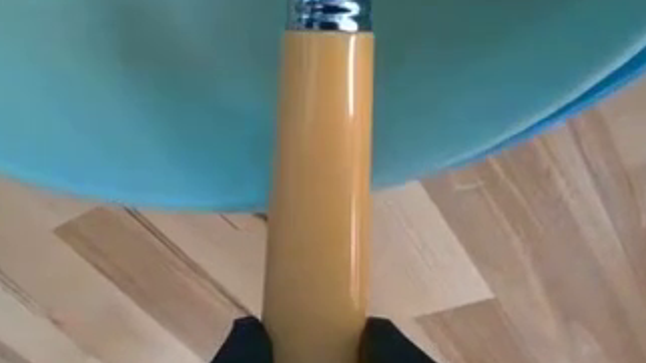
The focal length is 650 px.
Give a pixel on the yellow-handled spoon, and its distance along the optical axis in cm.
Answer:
[324, 161], 9.4 cm

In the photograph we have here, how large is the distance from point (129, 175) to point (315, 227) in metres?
0.032

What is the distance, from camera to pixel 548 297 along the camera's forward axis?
0.235 metres

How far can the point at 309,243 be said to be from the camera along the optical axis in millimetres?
96

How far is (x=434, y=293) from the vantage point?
0.239 metres

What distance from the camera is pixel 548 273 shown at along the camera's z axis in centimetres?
22.7

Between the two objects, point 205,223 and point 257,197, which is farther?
point 205,223

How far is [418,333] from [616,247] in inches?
3.08

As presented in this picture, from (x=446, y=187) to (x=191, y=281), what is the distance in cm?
10.4

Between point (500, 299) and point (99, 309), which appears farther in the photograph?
point (99, 309)

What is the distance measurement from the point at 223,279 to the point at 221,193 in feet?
0.481

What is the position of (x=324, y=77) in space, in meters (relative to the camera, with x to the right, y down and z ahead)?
(0.000, -0.014, 0.093)

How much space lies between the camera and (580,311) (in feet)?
0.782

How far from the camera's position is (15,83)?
0.101m

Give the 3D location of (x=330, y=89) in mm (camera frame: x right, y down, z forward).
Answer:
(1, -13, 93)

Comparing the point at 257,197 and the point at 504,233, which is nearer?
the point at 257,197

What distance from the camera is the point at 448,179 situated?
20.3 cm

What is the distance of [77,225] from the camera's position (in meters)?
0.231
